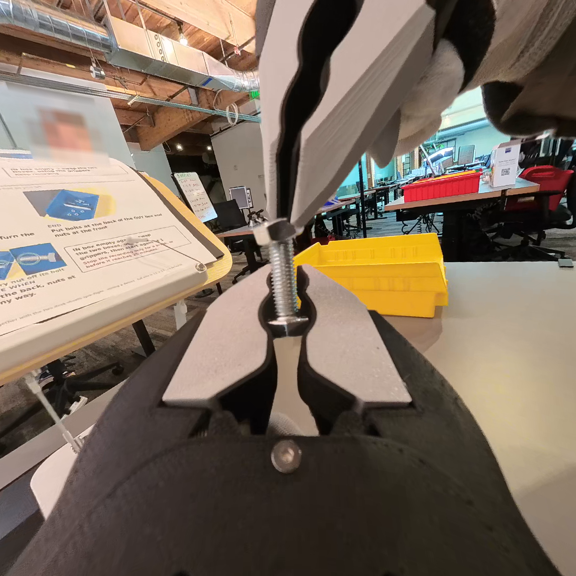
Q1. Can you estimate how far the surface at (22,270) is from the surface at (211,279), in centimetres? Digits only.
A1. 17.1

Q2. 50 cm — is the surface at (22,270) closer than that to the camera?
A2. Yep

Q3. Is the camera more than 25 cm away from the surface at (414,251)?
A3. Yep

Q4. For this image, determine the depth of the surface at (211,279). In centimetres, please. Digits only.
A4. 31.6

Q5. The surface at (501,288) or the surface at (331,84), which one's closer?
A5. surface at (331,84)

Q6. Need to know the nearer one: the surface at (575,205) or the surface at (242,64).
A6. surface at (575,205)

Q7. If you stretched a string from the surface at (242,64) straight to the surface at (501,288), how long would it be, in centimetres? Digits only.
A7. 535.8

Q8. Estimate the real-world distance between the surface at (331,84) and the surface at (414,251). In centimetres, please. Digits only.
A8. 54.9

